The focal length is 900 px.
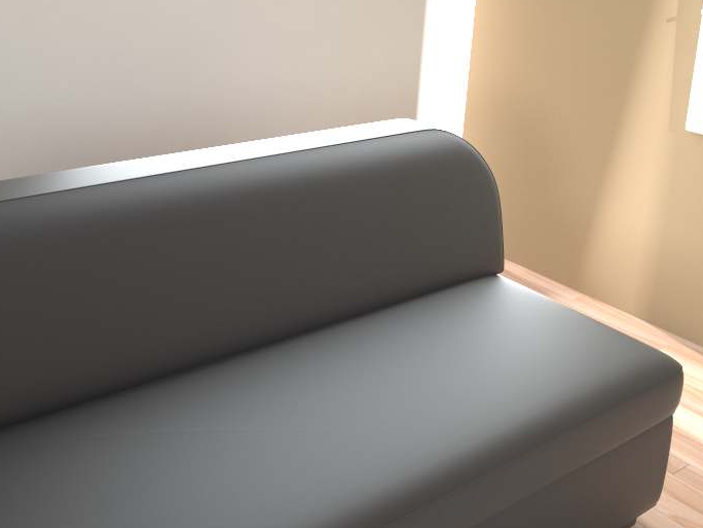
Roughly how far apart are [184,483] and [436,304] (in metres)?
0.93

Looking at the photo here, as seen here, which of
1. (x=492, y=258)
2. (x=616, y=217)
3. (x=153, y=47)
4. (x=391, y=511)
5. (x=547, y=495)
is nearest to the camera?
(x=391, y=511)

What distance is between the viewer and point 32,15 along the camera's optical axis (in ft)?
8.32

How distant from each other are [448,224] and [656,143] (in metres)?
1.19

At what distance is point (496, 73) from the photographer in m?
3.75

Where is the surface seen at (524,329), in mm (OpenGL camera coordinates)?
(418, -153, -2291)

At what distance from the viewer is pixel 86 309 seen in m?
1.84

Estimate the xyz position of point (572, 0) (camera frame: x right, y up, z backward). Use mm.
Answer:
(846, 995, -3388)

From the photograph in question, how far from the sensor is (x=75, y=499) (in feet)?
5.19

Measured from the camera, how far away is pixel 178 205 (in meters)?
2.01

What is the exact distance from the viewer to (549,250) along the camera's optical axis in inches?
148

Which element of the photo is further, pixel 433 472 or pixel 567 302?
pixel 567 302

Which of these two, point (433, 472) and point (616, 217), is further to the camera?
point (616, 217)

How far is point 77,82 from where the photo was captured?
8.89ft

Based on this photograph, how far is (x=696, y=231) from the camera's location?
326 centimetres

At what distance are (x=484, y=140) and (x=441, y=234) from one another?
1.52m

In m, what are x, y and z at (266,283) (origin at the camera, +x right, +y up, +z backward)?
(-0.20, -0.04, -2.11)

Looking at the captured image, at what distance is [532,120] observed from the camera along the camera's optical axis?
3.67m

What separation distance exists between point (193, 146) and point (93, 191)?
3.85 ft

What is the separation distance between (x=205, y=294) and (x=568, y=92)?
80.0 inches

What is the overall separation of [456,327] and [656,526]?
72cm

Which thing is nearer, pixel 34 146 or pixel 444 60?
pixel 34 146

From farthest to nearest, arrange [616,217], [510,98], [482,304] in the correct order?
[510,98] → [616,217] → [482,304]
